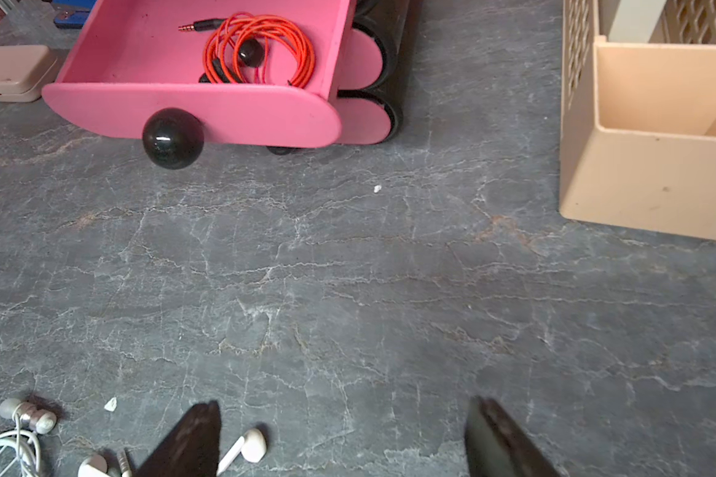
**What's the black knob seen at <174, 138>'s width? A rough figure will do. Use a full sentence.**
A gripper closing on the black knob seen at <174, 138> needs an opening of about 30 millimetres.

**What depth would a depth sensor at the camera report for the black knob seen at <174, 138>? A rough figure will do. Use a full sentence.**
In this image, the depth of the black knob seen at <174, 138> is roughly 209 millimetres.

